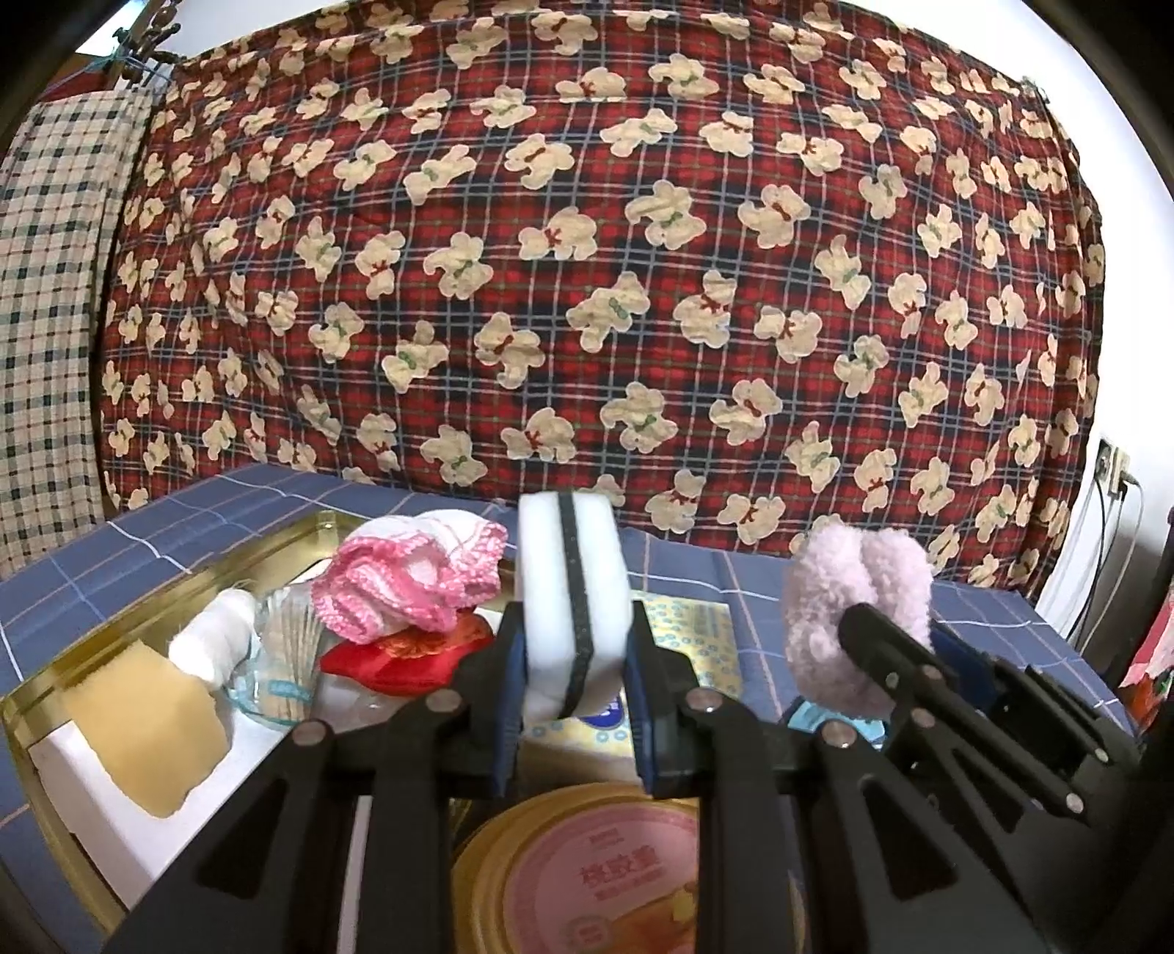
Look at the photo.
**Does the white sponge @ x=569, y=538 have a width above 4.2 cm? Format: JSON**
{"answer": false}

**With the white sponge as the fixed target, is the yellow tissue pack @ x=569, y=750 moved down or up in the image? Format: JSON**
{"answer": "up"}

